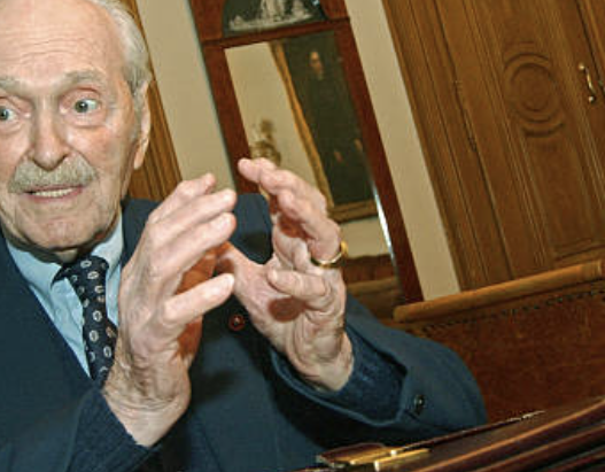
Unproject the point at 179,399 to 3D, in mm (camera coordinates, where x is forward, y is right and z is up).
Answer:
(1124, -138, -182)

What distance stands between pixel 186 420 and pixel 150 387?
1.10ft

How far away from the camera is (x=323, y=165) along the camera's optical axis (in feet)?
14.5

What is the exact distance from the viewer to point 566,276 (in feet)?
8.53

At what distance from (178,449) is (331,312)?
33 centimetres

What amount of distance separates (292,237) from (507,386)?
66.5 inches

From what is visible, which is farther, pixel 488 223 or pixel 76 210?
pixel 488 223

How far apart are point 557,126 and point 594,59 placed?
1.62ft

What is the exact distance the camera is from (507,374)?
8.97 feet

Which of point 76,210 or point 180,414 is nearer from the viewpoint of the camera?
point 180,414

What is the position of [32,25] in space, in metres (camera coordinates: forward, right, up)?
(1.45, -0.40, 0.31)

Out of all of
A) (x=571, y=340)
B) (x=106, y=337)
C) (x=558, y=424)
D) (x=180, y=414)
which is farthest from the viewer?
(x=571, y=340)

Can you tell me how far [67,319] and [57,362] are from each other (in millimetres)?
116

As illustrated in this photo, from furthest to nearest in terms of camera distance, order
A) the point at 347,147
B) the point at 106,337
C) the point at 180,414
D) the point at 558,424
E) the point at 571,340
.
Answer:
the point at 347,147, the point at 571,340, the point at 106,337, the point at 180,414, the point at 558,424

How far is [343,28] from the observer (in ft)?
15.1

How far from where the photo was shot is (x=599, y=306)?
2.58m

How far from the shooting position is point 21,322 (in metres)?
1.40

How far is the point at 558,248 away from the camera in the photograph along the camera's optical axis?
5083 millimetres

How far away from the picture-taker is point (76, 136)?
1.44 metres

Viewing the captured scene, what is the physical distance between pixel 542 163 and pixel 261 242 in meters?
3.74

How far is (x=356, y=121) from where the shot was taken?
180 inches

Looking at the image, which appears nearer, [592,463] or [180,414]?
[592,463]

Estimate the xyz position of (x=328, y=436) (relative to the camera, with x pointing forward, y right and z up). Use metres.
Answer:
(1.48, 0.04, -0.29)
